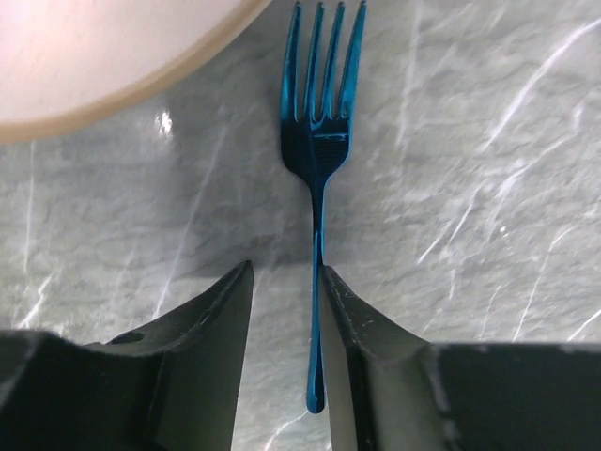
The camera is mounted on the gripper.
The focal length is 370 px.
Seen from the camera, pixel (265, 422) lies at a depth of 227 millimeters.
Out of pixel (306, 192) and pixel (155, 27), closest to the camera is pixel (155, 27).
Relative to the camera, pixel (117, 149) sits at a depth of 117 millimeters.
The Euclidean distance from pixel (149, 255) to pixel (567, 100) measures 164 millimeters.
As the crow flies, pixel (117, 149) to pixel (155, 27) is 55 millimeters.
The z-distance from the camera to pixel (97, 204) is 127 millimeters.
